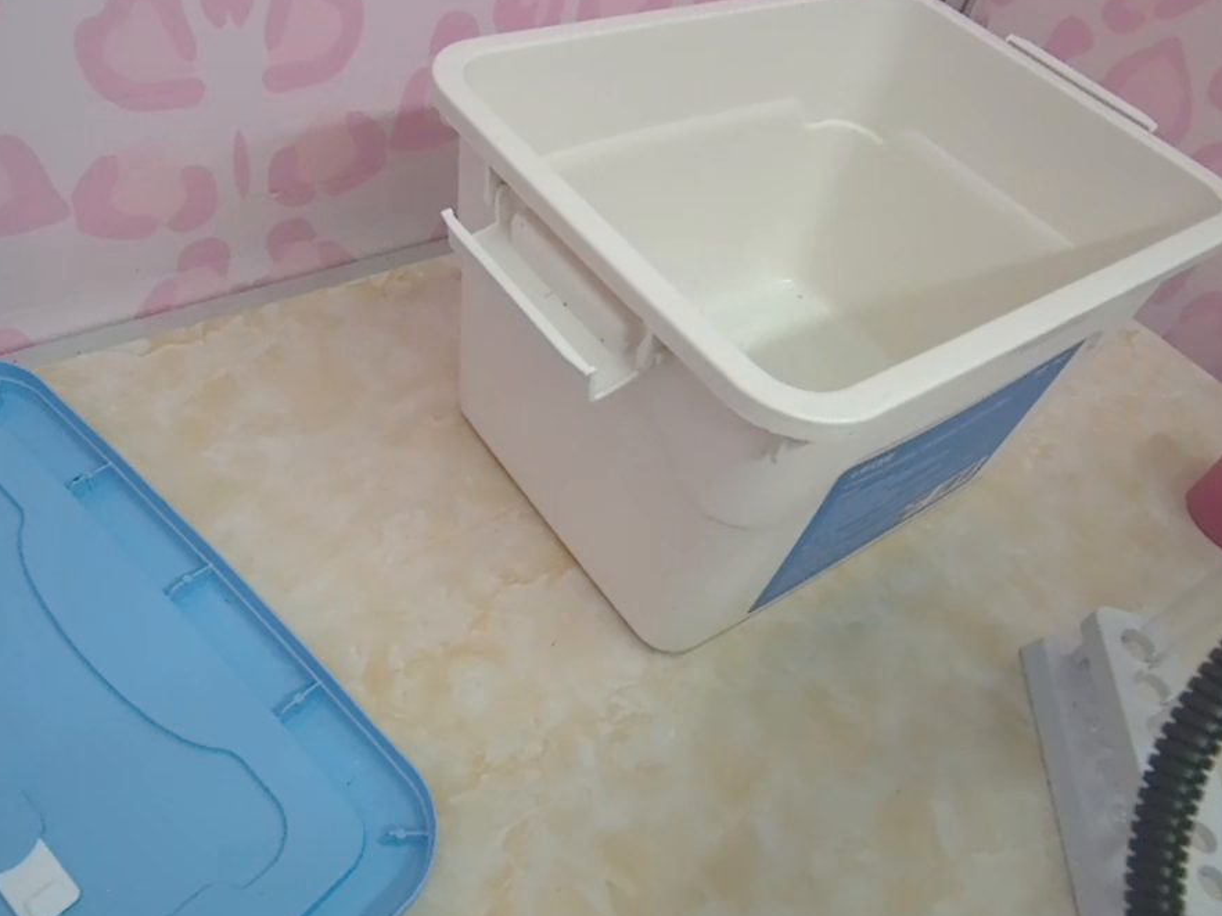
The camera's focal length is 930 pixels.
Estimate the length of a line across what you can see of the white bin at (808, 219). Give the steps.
Real span ~ 34.1 cm
Opposite edges: (484, 439), (995, 37)
Span in the image = sqrt((995 - 484)**2 + (439 - 37)**2) = 650 px
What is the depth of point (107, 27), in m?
0.433
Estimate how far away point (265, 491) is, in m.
0.455
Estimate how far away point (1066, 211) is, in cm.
48.6
